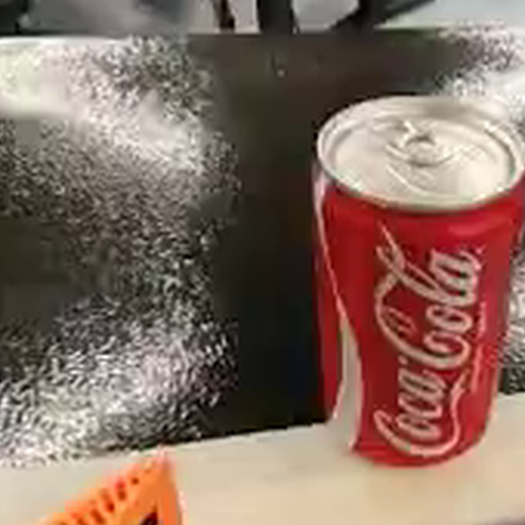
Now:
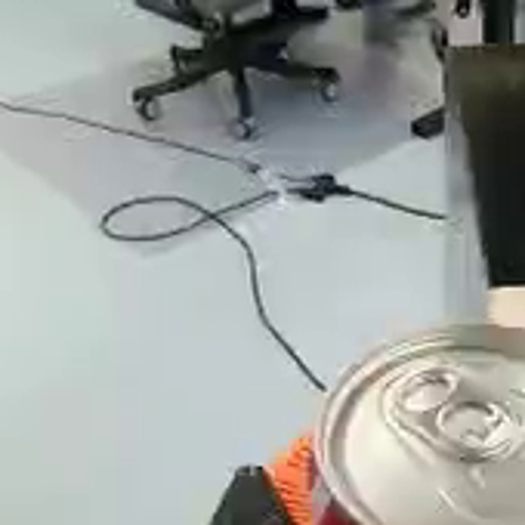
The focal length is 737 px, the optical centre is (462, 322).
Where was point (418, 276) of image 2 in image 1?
hidden
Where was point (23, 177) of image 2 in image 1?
out of view
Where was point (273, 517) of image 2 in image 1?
moved
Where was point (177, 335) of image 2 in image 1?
out of view
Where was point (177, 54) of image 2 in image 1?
out of view
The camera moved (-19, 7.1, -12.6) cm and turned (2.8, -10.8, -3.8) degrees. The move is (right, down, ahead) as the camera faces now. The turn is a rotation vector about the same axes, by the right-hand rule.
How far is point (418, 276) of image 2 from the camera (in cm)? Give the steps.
Match in image 1: hidden, so can't triangulate
Estimated depth ≈ 167.4 cm
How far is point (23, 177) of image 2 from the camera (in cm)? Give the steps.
Match in image 1: out of view, so can't triangulate
Estimated depth ≈ 197.7 cm
